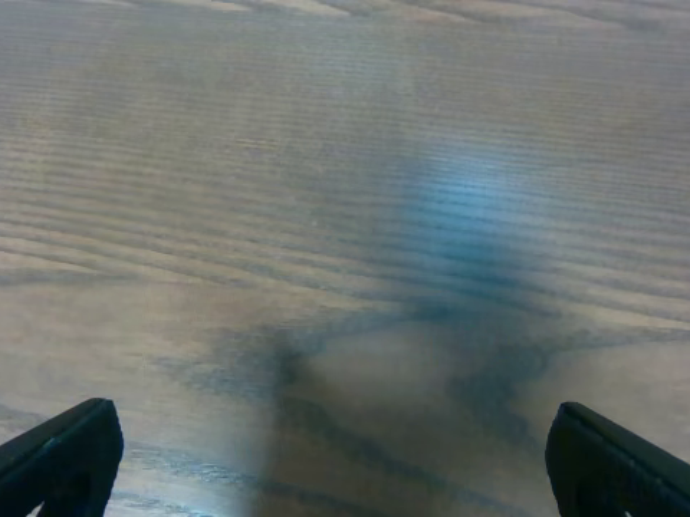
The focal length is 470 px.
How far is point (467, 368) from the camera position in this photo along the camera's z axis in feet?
0.622

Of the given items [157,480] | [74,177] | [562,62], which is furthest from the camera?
[562,62]

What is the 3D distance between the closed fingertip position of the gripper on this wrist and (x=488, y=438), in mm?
107

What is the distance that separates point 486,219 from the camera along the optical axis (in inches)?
8.60

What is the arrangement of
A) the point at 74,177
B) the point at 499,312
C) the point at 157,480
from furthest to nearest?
the point at 74,177 → the point at 499,312 → the point at 157,480

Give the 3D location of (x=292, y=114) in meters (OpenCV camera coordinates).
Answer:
(-0.028, -0.077, 0.248)

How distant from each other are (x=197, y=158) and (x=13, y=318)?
0.112 metres

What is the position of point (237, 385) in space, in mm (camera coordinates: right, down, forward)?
(-44, 52, 188)

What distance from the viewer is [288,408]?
0.184 metres

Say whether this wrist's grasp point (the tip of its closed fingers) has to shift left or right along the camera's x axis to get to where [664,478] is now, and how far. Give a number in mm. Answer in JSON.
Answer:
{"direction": "right", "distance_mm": 48}

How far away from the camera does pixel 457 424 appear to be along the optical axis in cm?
18.0

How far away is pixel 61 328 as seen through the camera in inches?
7.83

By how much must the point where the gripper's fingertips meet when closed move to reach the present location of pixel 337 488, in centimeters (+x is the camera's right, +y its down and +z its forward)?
(0.1, 5.1, 7.6)

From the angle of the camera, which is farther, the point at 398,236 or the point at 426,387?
the point at 398,236

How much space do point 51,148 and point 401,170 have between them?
0.185m

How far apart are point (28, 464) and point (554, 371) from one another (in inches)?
7.04

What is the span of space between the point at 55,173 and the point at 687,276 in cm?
30.4

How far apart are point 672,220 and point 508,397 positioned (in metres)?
0.116

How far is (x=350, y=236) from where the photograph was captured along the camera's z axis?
21.6cm

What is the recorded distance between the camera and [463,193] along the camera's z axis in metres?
0.225

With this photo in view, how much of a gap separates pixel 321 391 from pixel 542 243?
0.388ft

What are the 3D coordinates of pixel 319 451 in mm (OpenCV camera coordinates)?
(-10, 74, 177)

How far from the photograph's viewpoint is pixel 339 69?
0.857ft

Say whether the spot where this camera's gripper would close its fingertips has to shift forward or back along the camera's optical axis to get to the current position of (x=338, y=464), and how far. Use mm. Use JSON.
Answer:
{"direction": "forward", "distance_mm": 80}

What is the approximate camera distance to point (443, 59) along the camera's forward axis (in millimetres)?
263

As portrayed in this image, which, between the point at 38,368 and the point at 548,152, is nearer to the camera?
the point at 38,368
